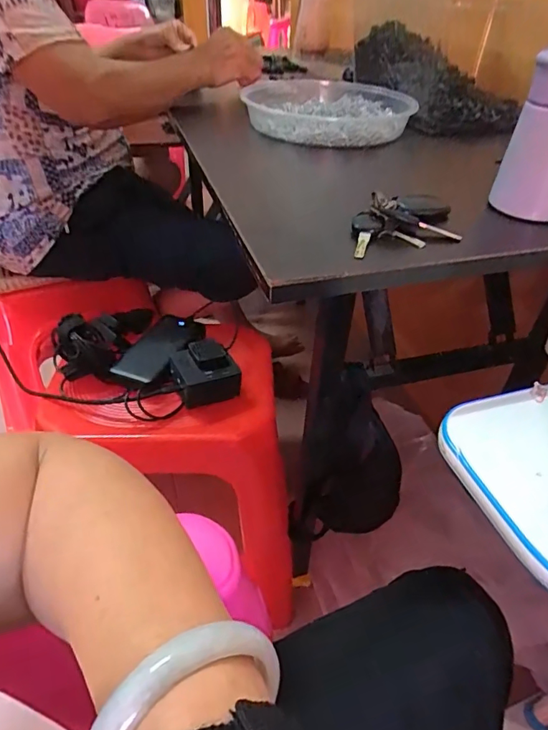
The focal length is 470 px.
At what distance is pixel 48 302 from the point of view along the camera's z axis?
877 millimetres

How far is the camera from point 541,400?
0.41 m

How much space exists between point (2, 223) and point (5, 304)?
5.87 inches

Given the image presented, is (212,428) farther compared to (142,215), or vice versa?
(142,215)

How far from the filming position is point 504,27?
1.00m

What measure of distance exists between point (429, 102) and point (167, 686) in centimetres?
80.9

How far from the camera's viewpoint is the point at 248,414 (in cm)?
63.2

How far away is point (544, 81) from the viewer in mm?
407

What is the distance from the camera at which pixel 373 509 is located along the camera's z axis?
71.7 cm

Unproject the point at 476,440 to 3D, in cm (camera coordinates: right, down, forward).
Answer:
(15.9, 6.0, 36.4)

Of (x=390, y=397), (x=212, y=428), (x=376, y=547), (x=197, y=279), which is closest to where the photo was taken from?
(x=212, y=428)

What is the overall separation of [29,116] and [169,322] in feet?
1.20

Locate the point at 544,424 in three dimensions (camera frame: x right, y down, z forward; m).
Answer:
(0.222, 0.049, 0.381)

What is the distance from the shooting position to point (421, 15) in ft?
3.35

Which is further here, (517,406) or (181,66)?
(181,66)

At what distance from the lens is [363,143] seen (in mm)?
624

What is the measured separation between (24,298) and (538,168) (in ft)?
2.66

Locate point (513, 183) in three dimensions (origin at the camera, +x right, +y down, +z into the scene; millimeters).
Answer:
(230, -174, 453)

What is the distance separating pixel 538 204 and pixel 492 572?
1.726 ft

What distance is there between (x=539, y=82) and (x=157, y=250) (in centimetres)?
58.6

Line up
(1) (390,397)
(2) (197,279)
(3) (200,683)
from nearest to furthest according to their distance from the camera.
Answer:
(3) (200,683), (2) (197,279), (1) (390,397)

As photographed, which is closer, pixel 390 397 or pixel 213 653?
pixel 213 653

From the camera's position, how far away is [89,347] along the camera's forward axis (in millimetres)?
647
